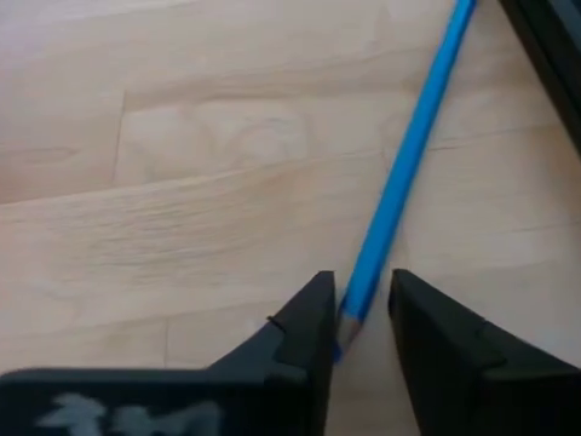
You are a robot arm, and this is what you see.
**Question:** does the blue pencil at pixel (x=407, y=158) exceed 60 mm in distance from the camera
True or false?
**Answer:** true

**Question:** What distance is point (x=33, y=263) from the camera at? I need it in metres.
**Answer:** 0.120 m

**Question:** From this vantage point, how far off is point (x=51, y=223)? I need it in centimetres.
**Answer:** 12.5 cm

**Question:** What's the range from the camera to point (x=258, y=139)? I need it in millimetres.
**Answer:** 126 mm

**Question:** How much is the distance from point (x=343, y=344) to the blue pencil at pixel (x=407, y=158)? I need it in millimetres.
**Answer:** 56 mm

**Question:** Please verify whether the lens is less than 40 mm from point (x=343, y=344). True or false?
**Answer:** false

